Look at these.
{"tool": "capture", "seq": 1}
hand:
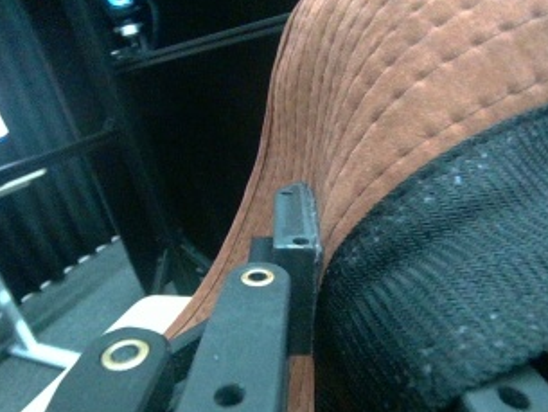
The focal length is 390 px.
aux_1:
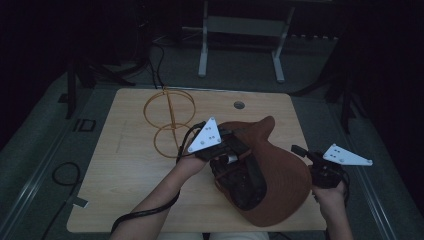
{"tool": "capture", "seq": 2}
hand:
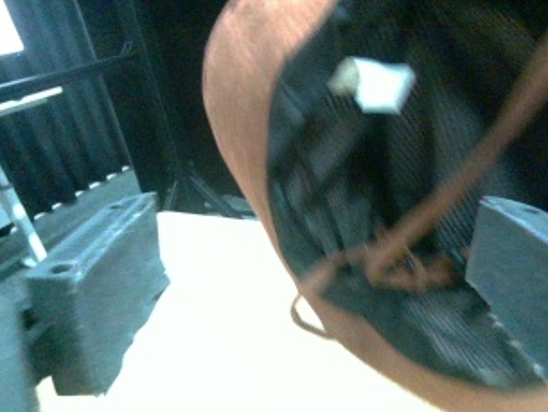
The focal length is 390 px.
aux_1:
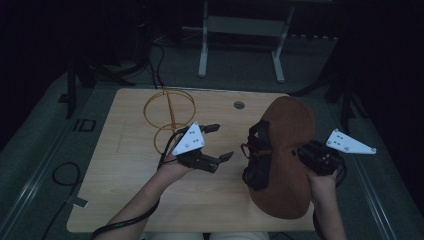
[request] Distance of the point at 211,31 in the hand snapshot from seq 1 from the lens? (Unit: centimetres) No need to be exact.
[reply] The depth is 117cm.
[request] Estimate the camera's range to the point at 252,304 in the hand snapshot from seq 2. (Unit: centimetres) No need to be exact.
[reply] The camera is 43cm from the point at 252,304 in the hand snapshot from seq 2.
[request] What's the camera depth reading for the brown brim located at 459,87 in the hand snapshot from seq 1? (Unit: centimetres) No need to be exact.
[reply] It's roughly 7cm from the lens.
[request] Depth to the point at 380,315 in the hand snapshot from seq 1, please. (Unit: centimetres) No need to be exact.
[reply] 7cm, roughly.
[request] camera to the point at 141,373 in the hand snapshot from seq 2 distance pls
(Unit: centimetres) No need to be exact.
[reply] Roughly 37cm from the viewpoint.
